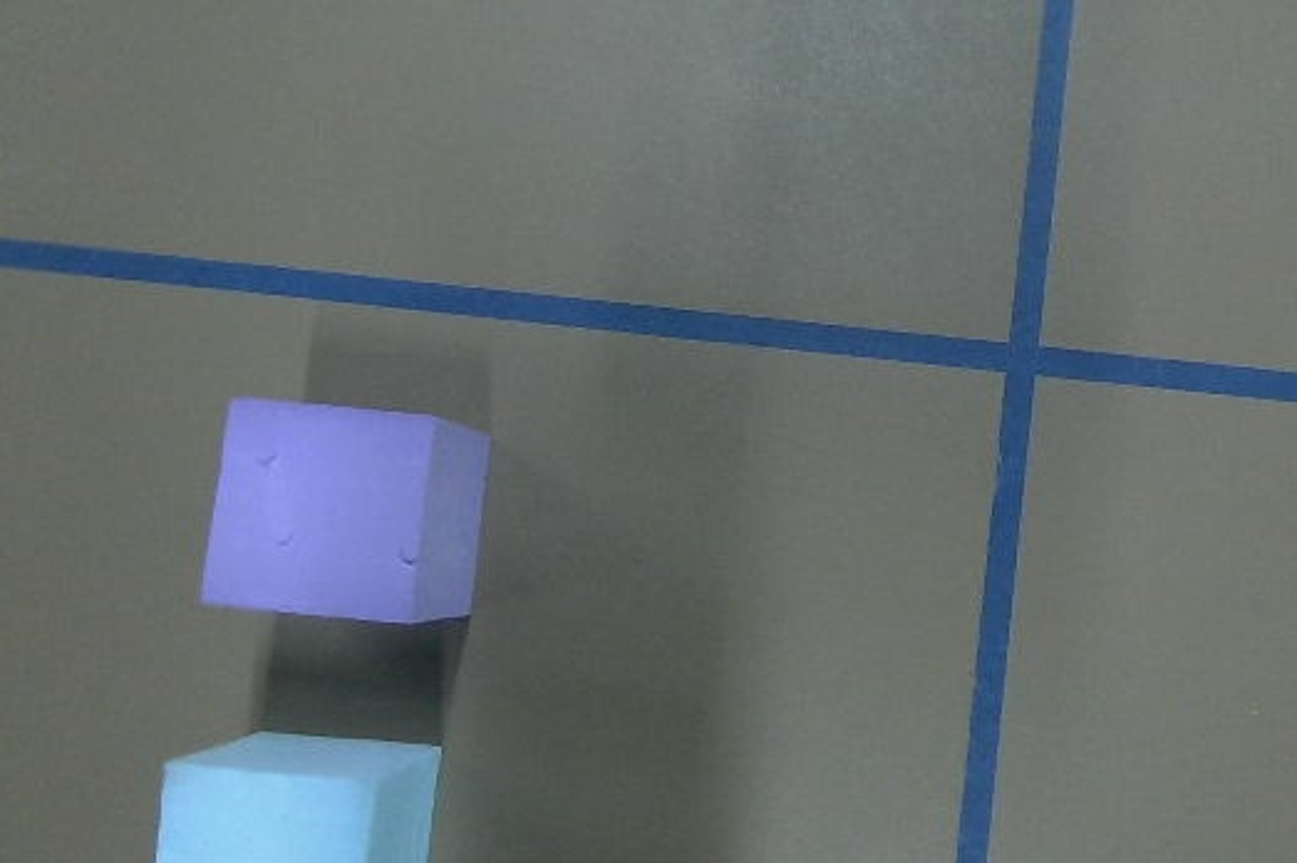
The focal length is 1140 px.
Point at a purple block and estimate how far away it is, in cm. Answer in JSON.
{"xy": [348, 512], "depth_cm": 32.8}
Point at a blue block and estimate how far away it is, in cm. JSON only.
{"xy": [291, 839], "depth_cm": 31.8}
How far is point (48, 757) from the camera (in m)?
0.383
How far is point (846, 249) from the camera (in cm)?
39.2
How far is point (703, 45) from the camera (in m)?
0.401
